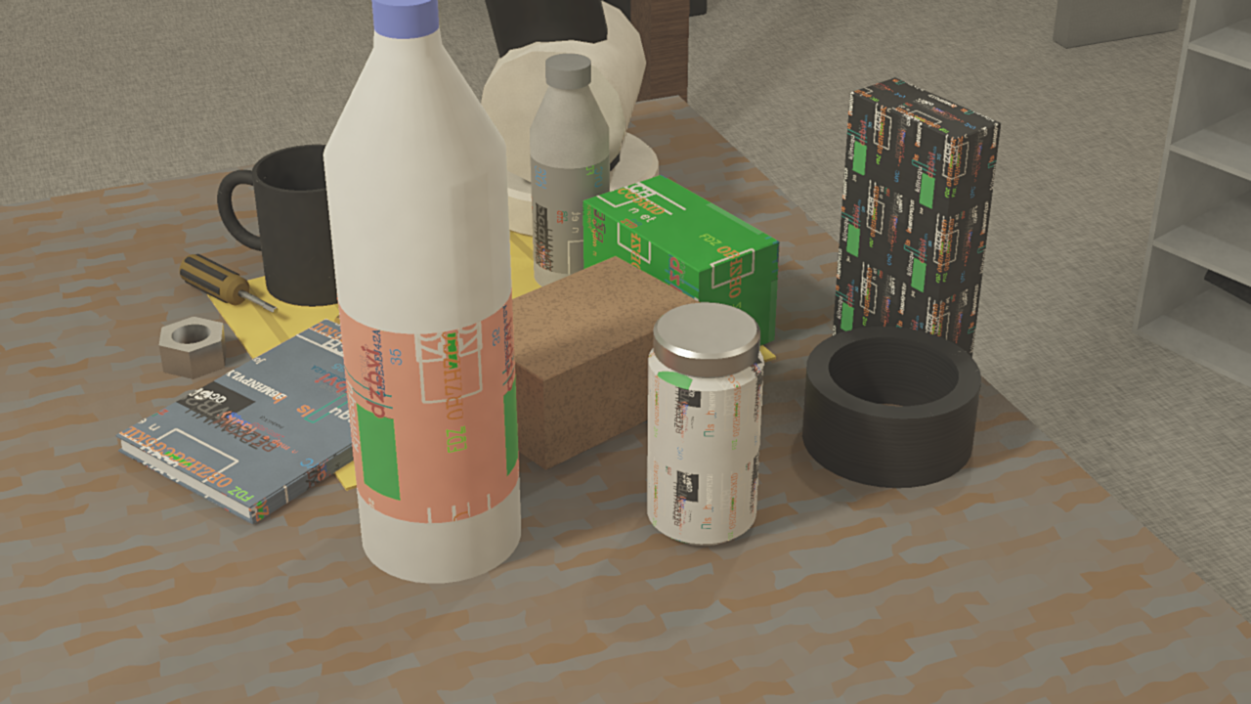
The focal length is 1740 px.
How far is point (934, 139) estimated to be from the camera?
100.4 cm

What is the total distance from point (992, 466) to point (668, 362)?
0.771ft

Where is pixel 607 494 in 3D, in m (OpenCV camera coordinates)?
(-0.010, 0.081, 0.993)

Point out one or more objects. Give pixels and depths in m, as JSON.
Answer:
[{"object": "bottle", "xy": [425, 307], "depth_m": 0.837}, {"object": "nut", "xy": [193, 347], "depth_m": 1.091}]

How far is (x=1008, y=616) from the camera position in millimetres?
902

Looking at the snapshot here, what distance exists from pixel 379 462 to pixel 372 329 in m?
0.08

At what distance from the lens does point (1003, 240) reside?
2539 mm

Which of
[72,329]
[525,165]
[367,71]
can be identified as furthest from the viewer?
[525,165]

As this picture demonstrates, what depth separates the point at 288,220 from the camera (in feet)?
3.74

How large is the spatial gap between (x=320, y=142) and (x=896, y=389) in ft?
6.29

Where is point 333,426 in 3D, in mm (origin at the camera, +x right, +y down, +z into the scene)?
(-173, 44, 1028)

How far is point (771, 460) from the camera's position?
40.25 inches

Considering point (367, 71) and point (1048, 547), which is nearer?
point (367, 71)

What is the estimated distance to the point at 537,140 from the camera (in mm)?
1138

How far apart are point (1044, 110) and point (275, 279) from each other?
80.06 inches

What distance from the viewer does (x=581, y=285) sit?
106.9 cm

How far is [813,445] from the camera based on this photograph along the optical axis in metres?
1.02

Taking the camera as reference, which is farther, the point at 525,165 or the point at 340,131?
the point at 525,165
